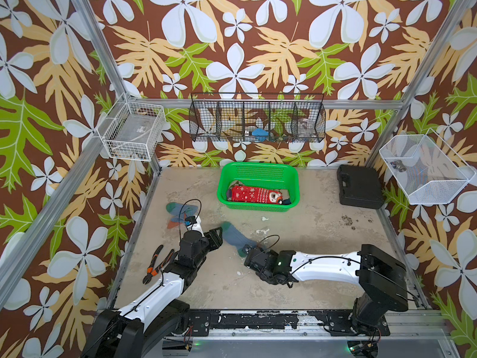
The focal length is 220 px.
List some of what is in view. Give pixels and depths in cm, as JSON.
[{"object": "cream purple striped sock", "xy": [286, 200], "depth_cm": 105.4}, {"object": "red christmas sock", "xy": [238, 193], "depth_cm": 106.0}, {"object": "brown argyle sock", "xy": [237, 182], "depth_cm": 111.4}, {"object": "white mesh basket", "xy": [427, 170], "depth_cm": 83.1}, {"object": "white wire basket", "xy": [130, 131], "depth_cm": 86.2}, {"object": "orange black pliers", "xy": [153, 269], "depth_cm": 87.2}]
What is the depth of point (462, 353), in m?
0.687
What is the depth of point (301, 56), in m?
0.817
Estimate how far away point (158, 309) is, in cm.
51.4
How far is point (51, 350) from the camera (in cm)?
59.3
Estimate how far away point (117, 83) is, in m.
0.863
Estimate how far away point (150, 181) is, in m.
1.206
